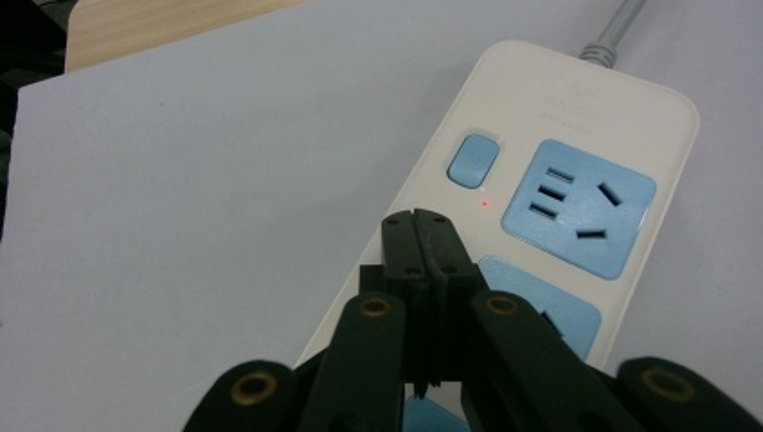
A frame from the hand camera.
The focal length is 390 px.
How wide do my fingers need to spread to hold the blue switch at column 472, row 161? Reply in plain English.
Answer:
To fit around the blue switch at column 472, row 161, the fingers should spread 1.1cm.
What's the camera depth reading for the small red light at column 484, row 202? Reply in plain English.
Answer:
From where the picture was taken, the small red light at column 484, row 202 is about 11.5cm away.
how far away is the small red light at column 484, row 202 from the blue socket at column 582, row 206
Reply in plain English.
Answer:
The actual distance between the blue socket at column 582, row 206 and the small red light at column 484, row 202 is close to 2.7cm.
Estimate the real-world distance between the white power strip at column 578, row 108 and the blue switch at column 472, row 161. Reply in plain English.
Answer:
The distance separating the white power strip at column 578, row 108 and the blue switch at column 472, row 161 is roughly 3.8cm.
